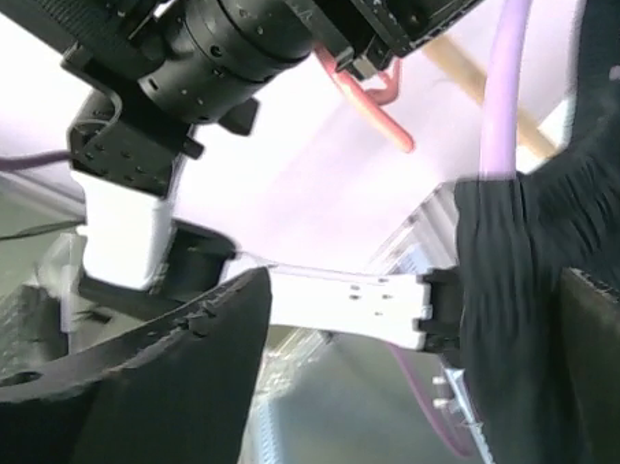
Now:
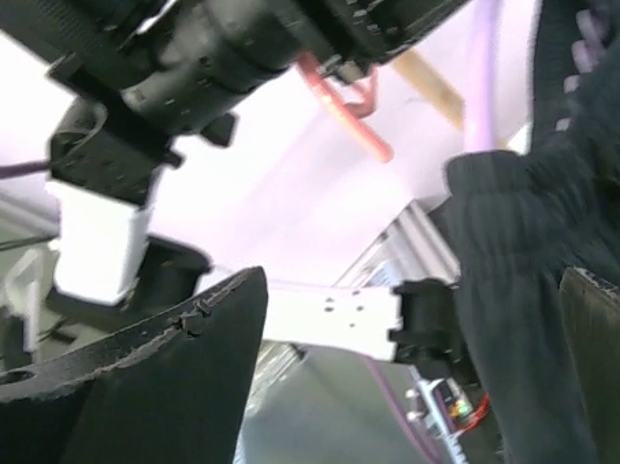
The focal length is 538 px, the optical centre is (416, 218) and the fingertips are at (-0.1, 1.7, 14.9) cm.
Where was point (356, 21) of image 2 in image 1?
[375, 9]
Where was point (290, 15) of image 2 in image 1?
[301, 4]
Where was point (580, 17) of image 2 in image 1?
out of view
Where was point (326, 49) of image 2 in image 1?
[339, 41]
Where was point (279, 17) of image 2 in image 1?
[290, 5]
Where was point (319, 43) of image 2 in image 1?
[332, 34]
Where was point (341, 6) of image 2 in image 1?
out of view
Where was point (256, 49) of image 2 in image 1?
[268, 39]
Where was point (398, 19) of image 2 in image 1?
[422, 7]
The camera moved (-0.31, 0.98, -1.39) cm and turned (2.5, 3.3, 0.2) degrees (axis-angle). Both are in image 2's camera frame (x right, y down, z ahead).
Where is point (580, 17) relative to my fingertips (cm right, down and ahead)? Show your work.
In image 1: out of view, so can't triangulate
Depth: about 30.3 cm
Right of the camera = (x - centre x) * depth / focal length = (580 - 416) * 30.3 / 538 = 9.2 cm
Down from the camera = (y - centre y) * depth / focal length = (17 - 218) * 30.3 / 538 = -11.3 cm
From the fingertips = (right, down, depth) - fingertips = (9.2, -11.3, 30.3) - (-0.1, 1.7, 14.9) = (9.3, -13.0, 15.4) cm
If I closed now, would that point be between the fingertips? no
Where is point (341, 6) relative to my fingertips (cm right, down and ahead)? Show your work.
In image 1: out of view, so can't triangulate
Depth: about 22.4 cm
Right of the camera = (x - centre x) * depth / focal length = (341 - 416) * 22.4 / 538 = -3.1 cm
Down from the camera = (y - centre y) * depth / focal length = (6 - 218) * 22.4 / 538 = -8.8 cm
From the fingertips = (right, down, depth) - fingertips = (-3.1, -8.8, 22.4) - (-0.1, 1.7, 14.9) = (-3.0, -10.5, 7.5) cm
If I closed now, would that point be between the fingertips? no
